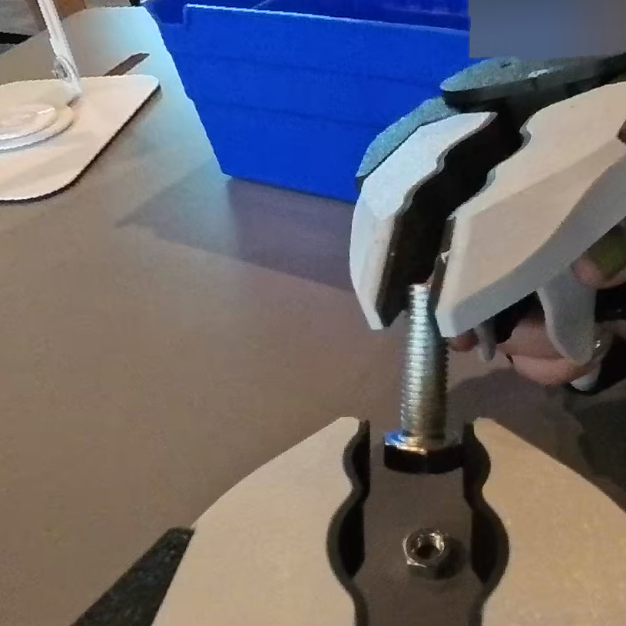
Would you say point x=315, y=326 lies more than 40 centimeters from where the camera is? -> Nope
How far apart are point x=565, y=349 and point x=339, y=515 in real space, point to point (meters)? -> 0.08 meters
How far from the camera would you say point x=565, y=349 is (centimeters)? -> 15 centimeters
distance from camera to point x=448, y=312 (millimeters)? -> 114 millimeters
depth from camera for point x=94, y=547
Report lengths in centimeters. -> 24 centimeters
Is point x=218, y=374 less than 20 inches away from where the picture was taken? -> Yep
